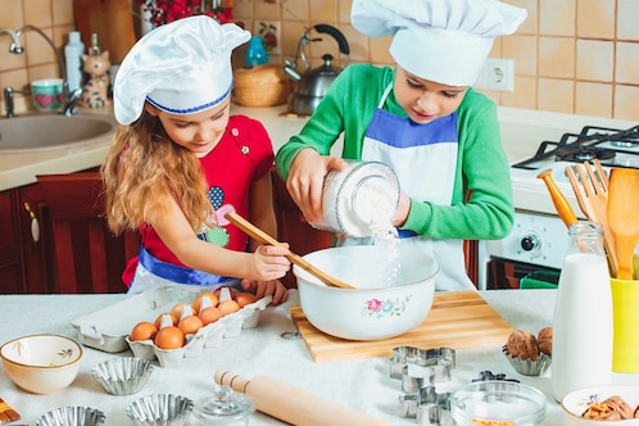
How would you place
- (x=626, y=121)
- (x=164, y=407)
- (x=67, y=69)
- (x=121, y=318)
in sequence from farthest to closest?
(x=67, y=69)
(x=626, y=121)
(x=121, y=318)
(x=164, y=407)

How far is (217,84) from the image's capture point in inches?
69.8

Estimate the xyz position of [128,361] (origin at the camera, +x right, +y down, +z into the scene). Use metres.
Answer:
(-0.26, 0.20, 1.48)

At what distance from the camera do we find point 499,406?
4.54 ft

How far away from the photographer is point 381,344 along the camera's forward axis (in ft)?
5.18

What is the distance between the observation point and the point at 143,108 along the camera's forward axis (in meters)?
1.84

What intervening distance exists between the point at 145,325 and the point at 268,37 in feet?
6.60

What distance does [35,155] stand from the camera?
2786 millimetres

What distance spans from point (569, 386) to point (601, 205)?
268 mm

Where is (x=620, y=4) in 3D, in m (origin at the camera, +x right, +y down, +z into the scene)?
(0.74, -0.51, 2.73)

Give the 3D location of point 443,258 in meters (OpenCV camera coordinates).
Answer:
(0.22, 0.08, 2.01)

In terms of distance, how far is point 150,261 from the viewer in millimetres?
2014

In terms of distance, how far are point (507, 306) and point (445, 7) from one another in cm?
49

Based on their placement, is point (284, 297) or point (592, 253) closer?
point (592, 253)

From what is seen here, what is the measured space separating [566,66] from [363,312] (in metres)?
1.51

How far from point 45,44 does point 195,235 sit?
5.61ft

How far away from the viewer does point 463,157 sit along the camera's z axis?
196 centimetres

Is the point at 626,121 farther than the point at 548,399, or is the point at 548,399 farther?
the point at 626,121

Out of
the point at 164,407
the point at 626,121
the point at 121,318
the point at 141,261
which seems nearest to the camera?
the point at 164,407

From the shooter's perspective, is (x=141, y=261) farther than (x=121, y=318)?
Yes

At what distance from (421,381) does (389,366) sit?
0.08 metres

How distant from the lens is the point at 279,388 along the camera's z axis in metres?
1.39

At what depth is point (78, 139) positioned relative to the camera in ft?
10.5
